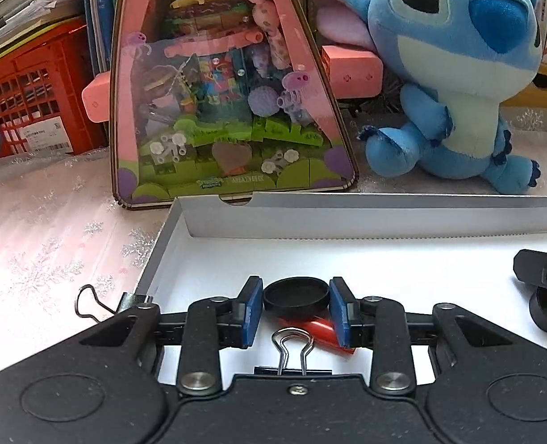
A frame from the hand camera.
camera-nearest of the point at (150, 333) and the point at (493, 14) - The point at (150, 333)
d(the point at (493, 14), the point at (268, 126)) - 16.9 cm
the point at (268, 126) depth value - 21.7 cm
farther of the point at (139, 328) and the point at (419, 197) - The point at (419, 197)
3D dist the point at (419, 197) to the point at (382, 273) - 5.1 cm
